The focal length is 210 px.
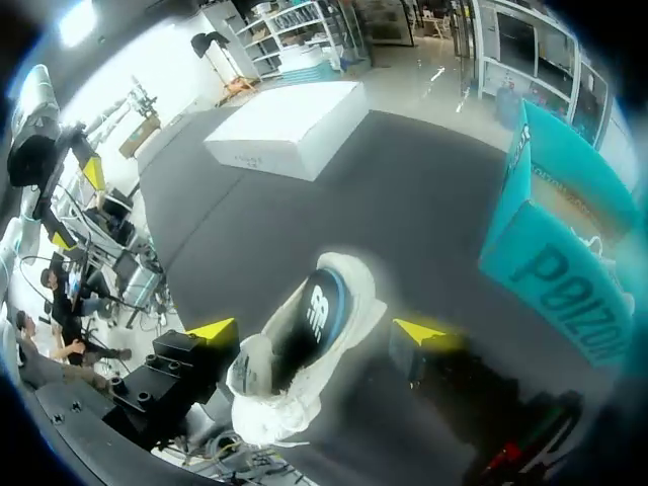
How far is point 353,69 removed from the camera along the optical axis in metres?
2.311

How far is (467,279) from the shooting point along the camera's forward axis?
24.2 centimetres

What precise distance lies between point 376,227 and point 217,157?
1.692 feet

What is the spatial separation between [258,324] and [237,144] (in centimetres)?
39.5

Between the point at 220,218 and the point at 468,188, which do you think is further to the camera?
the point at 220,218

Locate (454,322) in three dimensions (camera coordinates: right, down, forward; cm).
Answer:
(17.9, 10.1, 22.5)

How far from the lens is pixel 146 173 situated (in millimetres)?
1005

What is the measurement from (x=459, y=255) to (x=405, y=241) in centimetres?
8.6

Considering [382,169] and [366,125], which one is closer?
[382,169]

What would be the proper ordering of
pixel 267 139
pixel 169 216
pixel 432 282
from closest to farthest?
1. pixel 432 282
2. pixel 267 139
3. pixel 169 216

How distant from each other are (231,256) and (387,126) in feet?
1.495

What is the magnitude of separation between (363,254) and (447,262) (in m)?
0.125

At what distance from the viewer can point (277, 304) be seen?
0.319m

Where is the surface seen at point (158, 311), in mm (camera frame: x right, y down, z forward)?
(-1365, 566, 1402)

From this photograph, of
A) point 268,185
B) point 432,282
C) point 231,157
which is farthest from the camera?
point 231,157

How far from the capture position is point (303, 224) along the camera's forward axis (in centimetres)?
37.3

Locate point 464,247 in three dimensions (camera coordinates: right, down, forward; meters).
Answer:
(0.217, 0.003, 0.262)

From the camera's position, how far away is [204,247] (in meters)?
0.435

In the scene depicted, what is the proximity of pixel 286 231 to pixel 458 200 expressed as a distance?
30.7 cm

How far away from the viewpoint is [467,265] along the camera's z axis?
25.0 cm

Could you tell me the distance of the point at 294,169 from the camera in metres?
0.411

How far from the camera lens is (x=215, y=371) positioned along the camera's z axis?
2.97 inches

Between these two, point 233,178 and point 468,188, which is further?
point 233,178
